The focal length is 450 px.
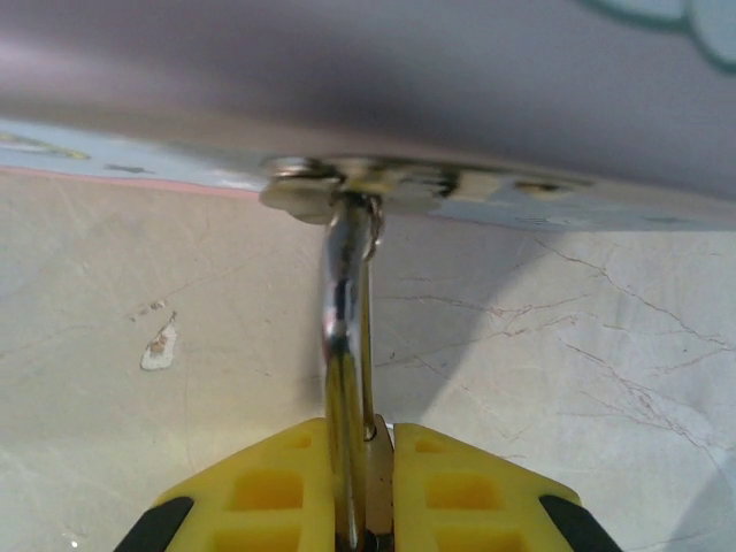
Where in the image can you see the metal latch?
(332, 184)

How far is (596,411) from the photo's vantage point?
0.137 meters

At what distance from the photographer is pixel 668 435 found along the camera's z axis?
6.00 inches

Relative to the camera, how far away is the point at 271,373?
0.096 meters

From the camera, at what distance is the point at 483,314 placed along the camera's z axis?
0.382 feet

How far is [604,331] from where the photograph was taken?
135 millimetres

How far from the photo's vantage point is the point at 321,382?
3.95 inches

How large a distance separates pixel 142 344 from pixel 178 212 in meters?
0.026

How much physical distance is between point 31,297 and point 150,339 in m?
0.021

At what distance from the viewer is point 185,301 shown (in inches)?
3.45

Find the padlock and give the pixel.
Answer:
[378,477]

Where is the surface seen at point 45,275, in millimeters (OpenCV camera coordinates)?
(-55, 0, 78)

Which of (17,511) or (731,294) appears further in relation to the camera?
(731,294)

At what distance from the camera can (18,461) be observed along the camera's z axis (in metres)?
0.079

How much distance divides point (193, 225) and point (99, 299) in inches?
0.85

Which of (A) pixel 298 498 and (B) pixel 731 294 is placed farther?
(B) pixel 731 294

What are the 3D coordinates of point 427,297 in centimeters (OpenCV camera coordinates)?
(1.6, 0.5, 10.9)

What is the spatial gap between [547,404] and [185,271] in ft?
0.340
